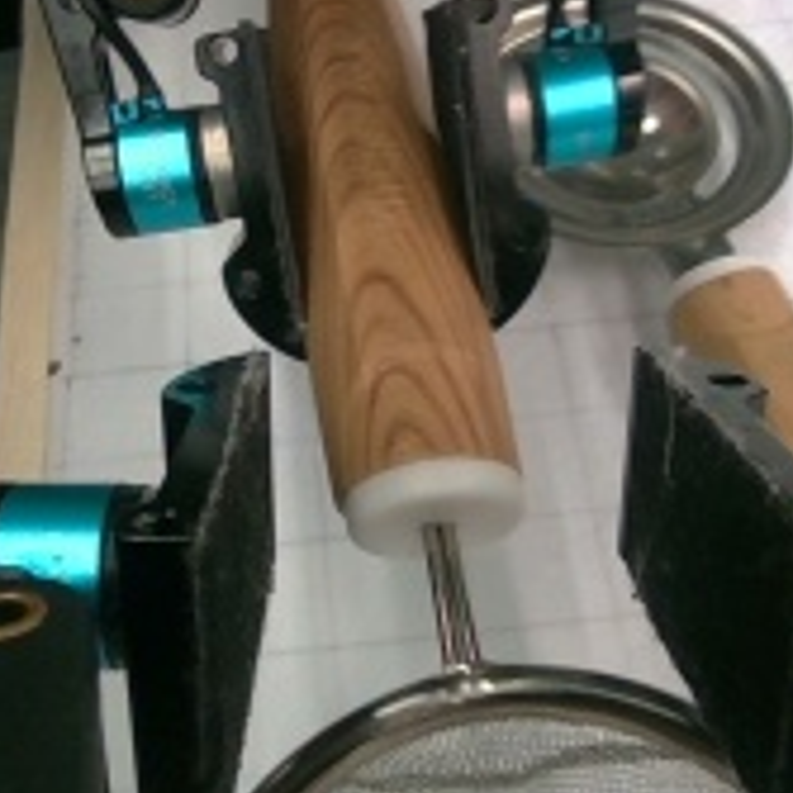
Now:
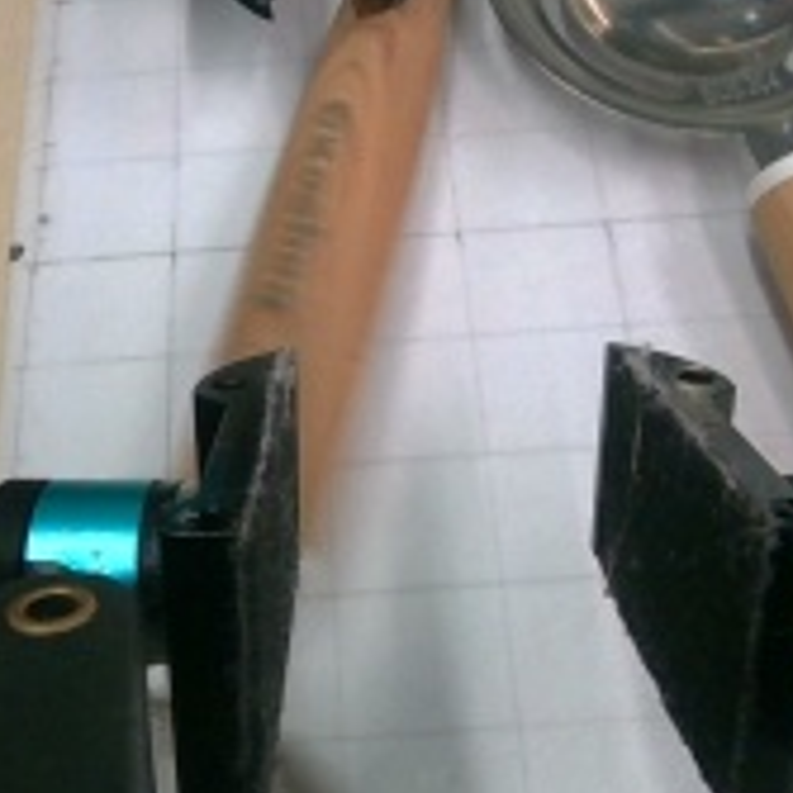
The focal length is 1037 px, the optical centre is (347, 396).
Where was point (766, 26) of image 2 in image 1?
[675, 160]
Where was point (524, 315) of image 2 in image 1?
hidden
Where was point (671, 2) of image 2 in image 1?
hidden
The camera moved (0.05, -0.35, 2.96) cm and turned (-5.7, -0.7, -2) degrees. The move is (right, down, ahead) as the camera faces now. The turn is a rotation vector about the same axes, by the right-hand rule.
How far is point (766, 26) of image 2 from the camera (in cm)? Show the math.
Match in image 1: (675, 160)
Lens distortion: small
With the camera's turn undone = (675, 160) rotated by (5.7, 0.7, 2) degrees = (708, 60)
Disparity in x = 708 - 766 = -58 px
Pixels from centre = 708 - 347 = 361 px
Depth = (focal length * move right - pixels from centre * move ahead) / disparity = (1037 * 0.05 - 361 * 2.96) / (-58) = (51.85 - 1068.56) / (-58) = -1016.71 / (-58) = 17.5 cm
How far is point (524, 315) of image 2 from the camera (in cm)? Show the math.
Match in image 1: hidden, so can't triangulate
Depth by eye ~ 16.5 cm
